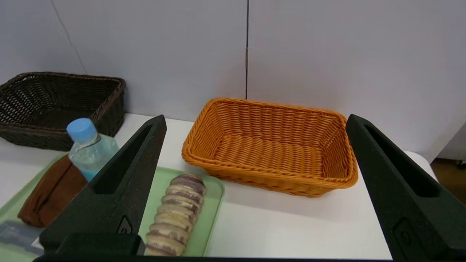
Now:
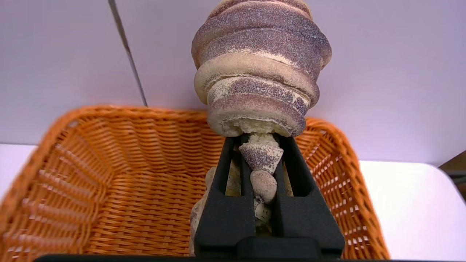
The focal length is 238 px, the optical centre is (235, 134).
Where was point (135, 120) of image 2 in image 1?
[240, 105]
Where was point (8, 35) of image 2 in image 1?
[202, 65]
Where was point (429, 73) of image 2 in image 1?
[388, 86]
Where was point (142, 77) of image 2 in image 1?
[248, 84]
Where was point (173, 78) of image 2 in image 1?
[262, 85]
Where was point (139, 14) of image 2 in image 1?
[254, 57]
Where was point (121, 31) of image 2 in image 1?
[245, 64]
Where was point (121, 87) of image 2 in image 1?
[237, 89]
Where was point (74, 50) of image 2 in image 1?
[224, 71]
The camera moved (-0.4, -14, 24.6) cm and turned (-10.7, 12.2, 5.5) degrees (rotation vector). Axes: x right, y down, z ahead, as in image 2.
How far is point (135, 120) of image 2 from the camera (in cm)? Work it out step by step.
Match in image 1: (240, 105)
Lens distortion: small
Without the rotation = (240, 105) rotated by (10.7, -12.2, -5.5) degrees = (183, 59)
Shift in y = 59 − 120 = -61 px
Pixels from centre = 59 − 134 = -75 px
Depth = (focal length × move down − pixels from centre × move ahead) ÷ shift = (238 × (-14) − (-75) × 24.6) ÷ (-61) = (-3332 − (-1845)) ÷ (-61) = -1487 ÷ (-61) = 24.4 cm
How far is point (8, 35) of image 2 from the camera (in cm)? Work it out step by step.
Match in image 1: (202, 65)
Lens distortion: small
Without the rotation = (202, 65) rotated by (10.7, -12.2, -5.5) degrees = (133, 14)
Shift in x = 133 − 8 = 125 px
Pixels from centre = 133 − 235 = -102 px
Depth = (focal length × move right − pixels from centre × move ahead) ÷ shift = (238 × (-0.4) − (-102) × 24.6) ÷ 125 = (-95.2 − (-2509.2)) ÷ 125 = 2414 ÷ 125 = 19.3 cm
